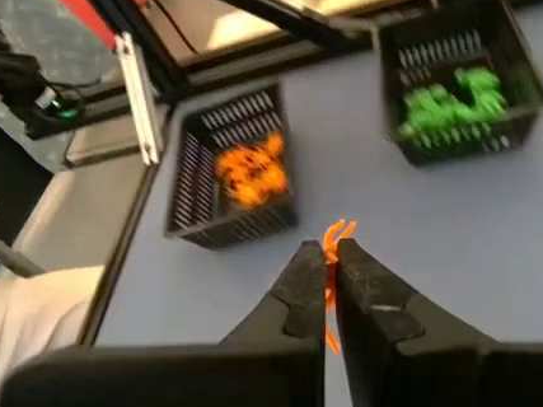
- How much greater is the camera distance to the green tray @ x=460, y=96 than to the orange trinket @ x=329, y=263? A rough figure will do.
- ~26 cm.
- The orange tray @ x=232, y=178 — depth? A rough figure will do.
- ~41 cm.
- Work out whether the spot at x=472, y=221 or the spot at x=365, y=202 is the more distant one.
- The spot at x=365, y=202.
- How far from the camera would you say the spot at x=225, y=251 is? A rough figure will do.
- ~37 cm.
- From the camera, how far is the spot at x=366, y=351? A rough figure will do.
- ~7 cm.
- Is the spot at x=213, y=185 out past 100 cm from the camera?
- Nope.
- I'm trying to tell which is farther from the camera, the spot at x=530, y=17 or the spot at x=195, y=96.
- The spot at x=195, y=96.
- Measure the spot at x=195, y=96 to the green tray @ x=460, y=96, straight line. A rough figure will do.
- ~32 cm.
